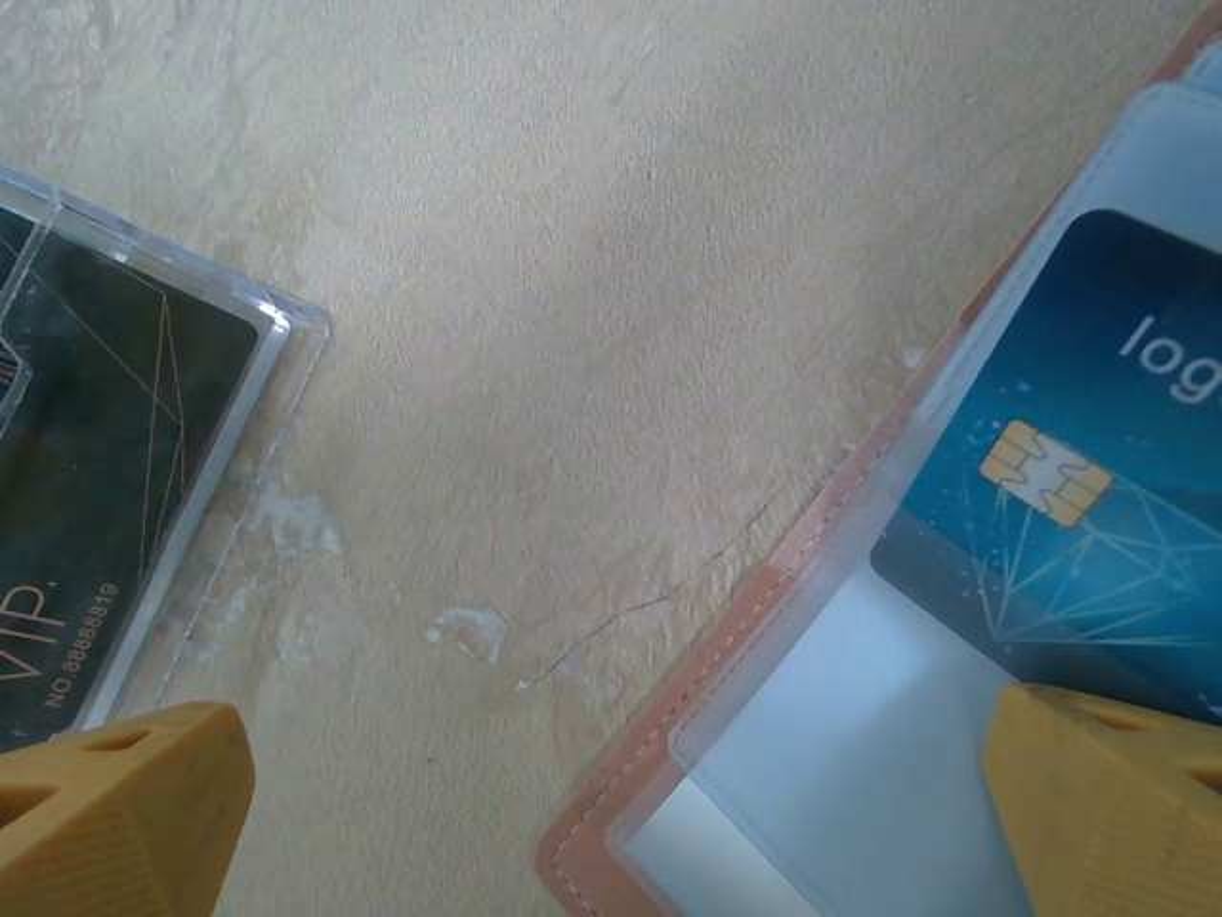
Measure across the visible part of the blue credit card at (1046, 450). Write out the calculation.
Actual size ~ 5.1 cm
Endpoints: (1046, 264), (1046, 681)
Size in pixels = 681 - 264 = 417 px
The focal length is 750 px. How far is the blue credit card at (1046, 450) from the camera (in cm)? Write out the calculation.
Distance = focal length * actual size / size in pixels = 750 * 5.1 / 417 = 9.2 cm
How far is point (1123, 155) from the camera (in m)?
0.094
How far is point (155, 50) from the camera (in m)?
0.187
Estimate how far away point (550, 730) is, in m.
0.118
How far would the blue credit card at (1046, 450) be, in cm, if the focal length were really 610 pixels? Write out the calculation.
Distance = focal length * actual size / size in pixels = 610 * 5.1 / 417 = 7.5 cm
